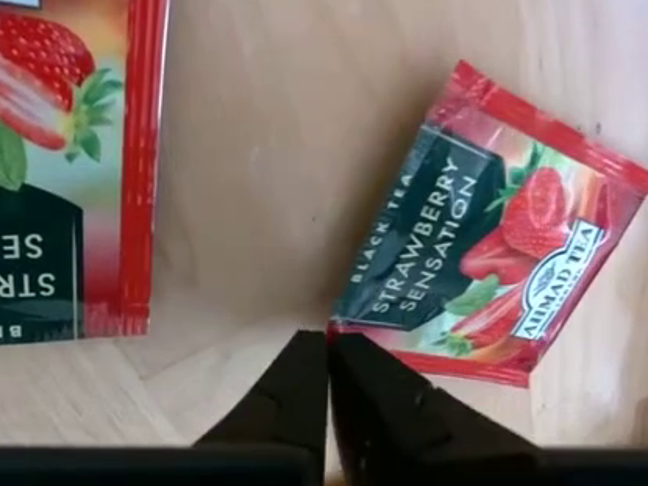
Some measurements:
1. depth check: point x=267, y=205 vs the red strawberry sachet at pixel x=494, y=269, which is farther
It's the red strawberry sachet at pixel x=494, y=269.
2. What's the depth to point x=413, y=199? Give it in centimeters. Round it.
The depth is 10 cm.
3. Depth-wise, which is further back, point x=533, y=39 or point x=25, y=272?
That would be point x=533, y=39.
